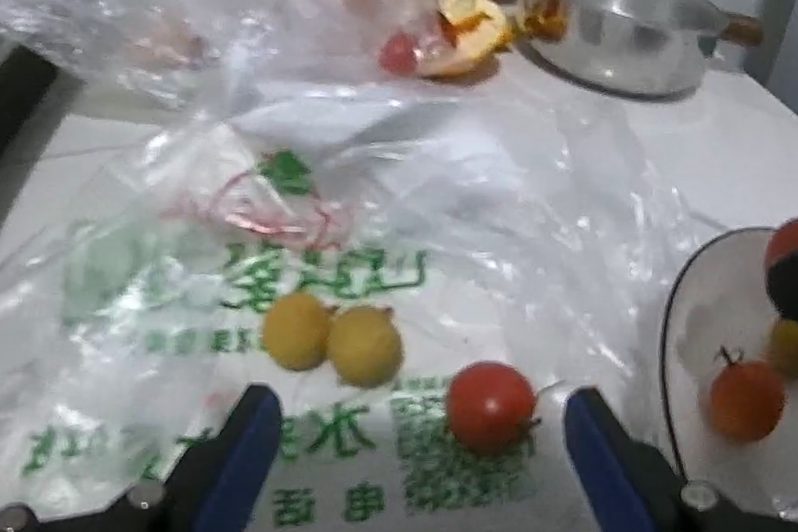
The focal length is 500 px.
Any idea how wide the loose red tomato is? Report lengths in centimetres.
~3cm
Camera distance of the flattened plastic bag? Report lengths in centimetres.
~16cm
